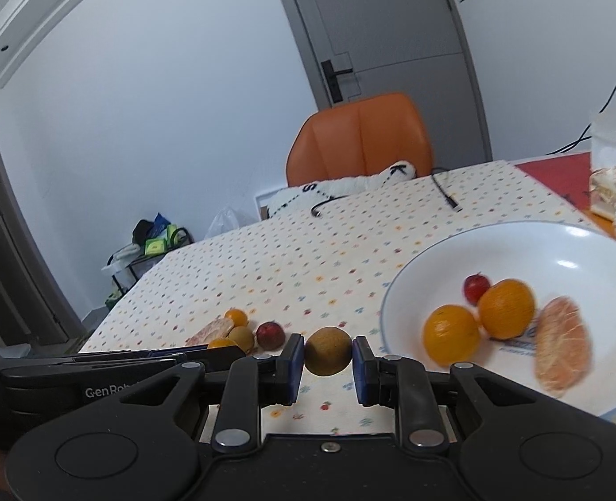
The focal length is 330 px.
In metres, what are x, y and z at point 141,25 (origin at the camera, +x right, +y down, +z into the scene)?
(-1.017, -1.348, 1.453)

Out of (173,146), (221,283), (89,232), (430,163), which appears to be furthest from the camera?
(89,232)

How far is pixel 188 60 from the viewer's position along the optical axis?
61.37 inches

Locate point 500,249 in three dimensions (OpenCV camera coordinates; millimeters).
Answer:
(163, -2, 249)

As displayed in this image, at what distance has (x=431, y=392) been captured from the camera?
0.238 ft

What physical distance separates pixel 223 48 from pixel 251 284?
1.646 meters

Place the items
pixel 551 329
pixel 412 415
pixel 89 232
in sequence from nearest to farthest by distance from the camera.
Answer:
pixel 412 415 < pixel 551 329 < pixel 89 232

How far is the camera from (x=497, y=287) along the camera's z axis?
18.7cm

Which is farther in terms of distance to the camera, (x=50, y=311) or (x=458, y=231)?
(x=50, y=311)

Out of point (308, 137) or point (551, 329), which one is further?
point (308, 137)

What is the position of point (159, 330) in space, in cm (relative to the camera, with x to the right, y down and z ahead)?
(-18.9, 9.8, 38.1)

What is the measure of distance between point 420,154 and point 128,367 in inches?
32.81

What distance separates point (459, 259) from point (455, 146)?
1642 millimetres

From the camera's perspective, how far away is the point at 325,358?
12.8 cm

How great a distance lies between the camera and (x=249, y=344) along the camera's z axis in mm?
276

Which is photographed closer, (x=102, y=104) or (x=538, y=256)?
(x=538, y=256)

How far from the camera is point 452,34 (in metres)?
1.355

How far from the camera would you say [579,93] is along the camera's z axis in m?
0.669

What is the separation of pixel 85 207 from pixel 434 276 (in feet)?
8.171

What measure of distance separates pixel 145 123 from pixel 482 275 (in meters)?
2.027

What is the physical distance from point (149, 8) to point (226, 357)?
2146mm

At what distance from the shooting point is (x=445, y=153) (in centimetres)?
165.9

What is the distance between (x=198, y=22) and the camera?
4.775ft
